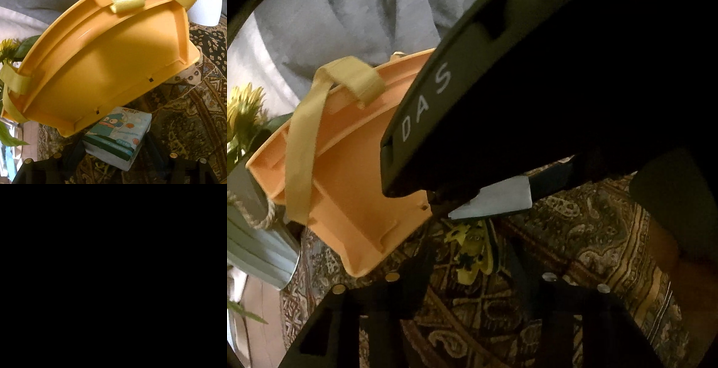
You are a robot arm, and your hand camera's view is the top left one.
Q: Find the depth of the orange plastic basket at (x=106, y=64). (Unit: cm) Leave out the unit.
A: 11.2
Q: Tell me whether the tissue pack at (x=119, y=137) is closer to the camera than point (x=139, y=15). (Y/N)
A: N.
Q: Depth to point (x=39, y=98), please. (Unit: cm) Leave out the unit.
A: 10.9
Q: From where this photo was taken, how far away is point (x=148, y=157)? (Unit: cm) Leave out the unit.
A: 11.5
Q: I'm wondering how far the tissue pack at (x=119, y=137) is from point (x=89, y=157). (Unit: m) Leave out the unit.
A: 0.097
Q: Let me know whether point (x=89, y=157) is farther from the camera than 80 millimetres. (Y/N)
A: Y.
